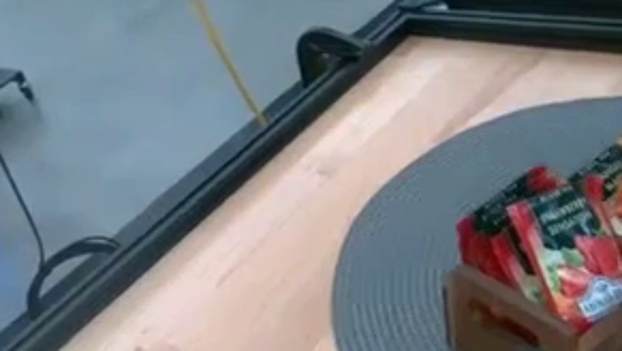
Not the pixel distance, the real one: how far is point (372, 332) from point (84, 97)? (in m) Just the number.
2.596

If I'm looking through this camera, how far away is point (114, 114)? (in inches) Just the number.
102.6

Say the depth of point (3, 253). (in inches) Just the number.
79.3

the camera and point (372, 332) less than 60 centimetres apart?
Yes.

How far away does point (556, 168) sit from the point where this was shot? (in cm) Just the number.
51.6

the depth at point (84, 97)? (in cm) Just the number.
279.4

